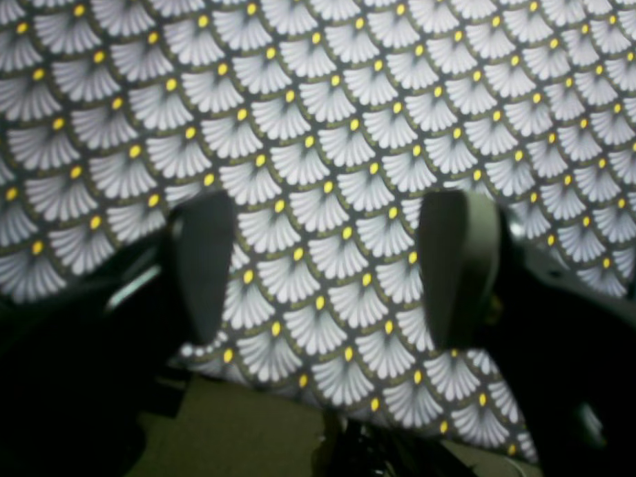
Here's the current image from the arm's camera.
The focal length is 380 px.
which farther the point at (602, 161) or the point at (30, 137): The point at (602, 161)
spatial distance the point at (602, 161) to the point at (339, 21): 0.18 m
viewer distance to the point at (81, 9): 0.20 m
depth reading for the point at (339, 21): 0.22 m
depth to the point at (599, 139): 0.23 m
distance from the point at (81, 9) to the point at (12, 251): 0.13 m
